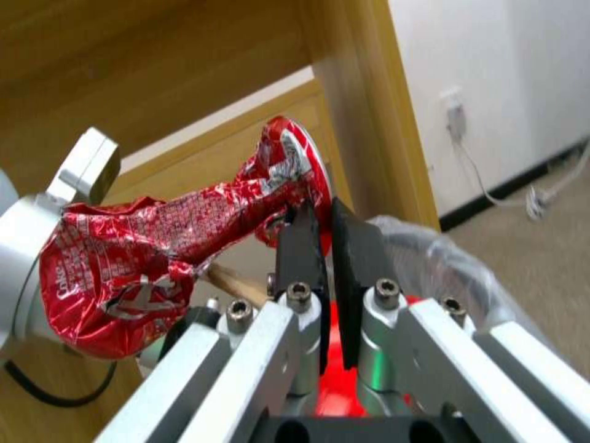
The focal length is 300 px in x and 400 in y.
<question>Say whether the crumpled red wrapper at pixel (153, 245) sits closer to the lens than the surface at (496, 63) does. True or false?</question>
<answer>true</answer>
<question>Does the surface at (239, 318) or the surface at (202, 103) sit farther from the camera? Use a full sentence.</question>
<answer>Depth comparison of the surface at (239, 318) and the surface at (202, 103): the farther is the surface at (202, 103).</answer>
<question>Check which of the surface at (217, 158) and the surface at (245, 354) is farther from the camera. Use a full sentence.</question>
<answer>From the camera's viewpoint, the farther of the surface at (217, 158) and the surface at (245, 354) is the surface at (217, 158).</answer>
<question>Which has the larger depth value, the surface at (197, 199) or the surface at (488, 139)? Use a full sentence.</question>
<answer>In terms of distance to the camera, between the surface at (197, 199) and the surface at (488, 139) the larger belongs to the surface at (488, 139).</answer>
